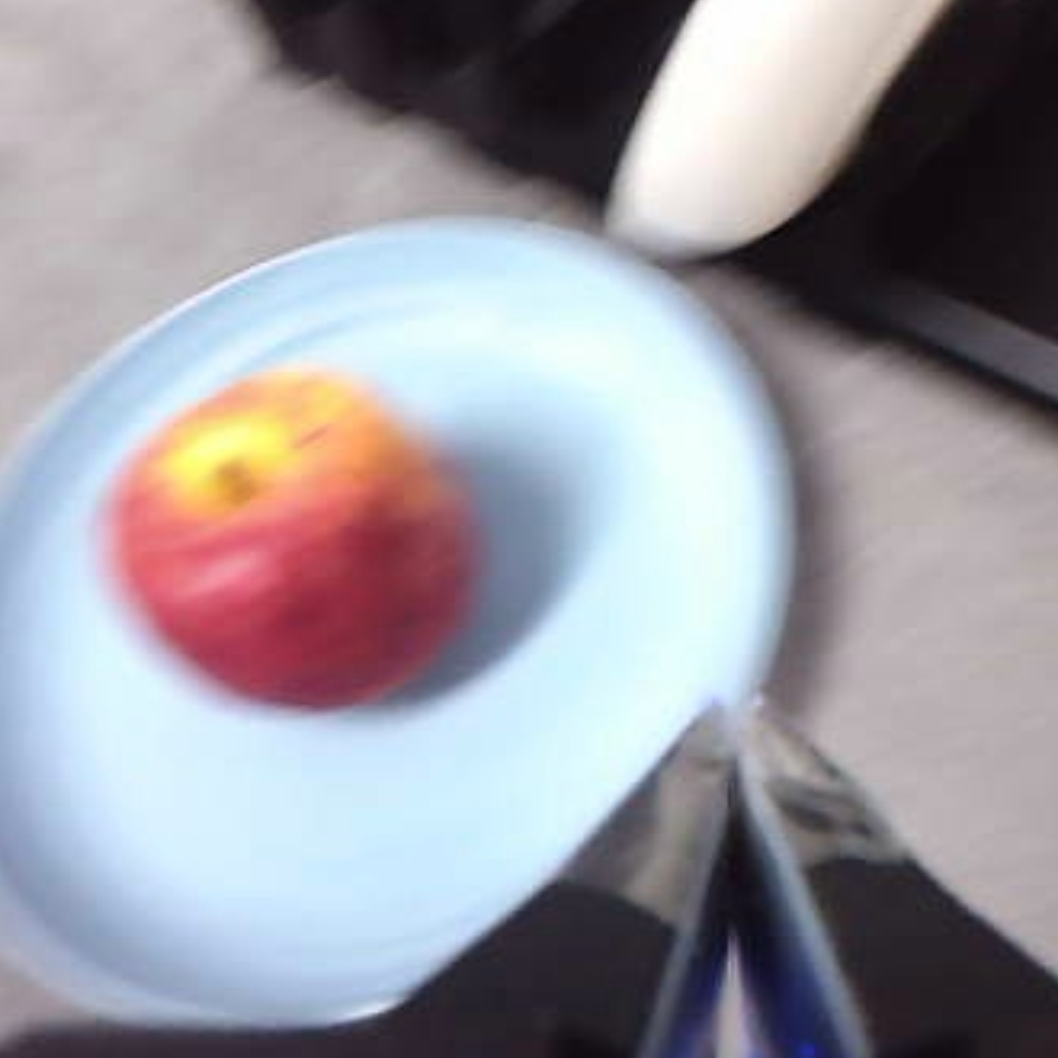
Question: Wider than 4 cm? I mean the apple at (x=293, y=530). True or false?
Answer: True.

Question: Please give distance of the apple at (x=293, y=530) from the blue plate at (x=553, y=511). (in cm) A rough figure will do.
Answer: Approximately 8 cm.

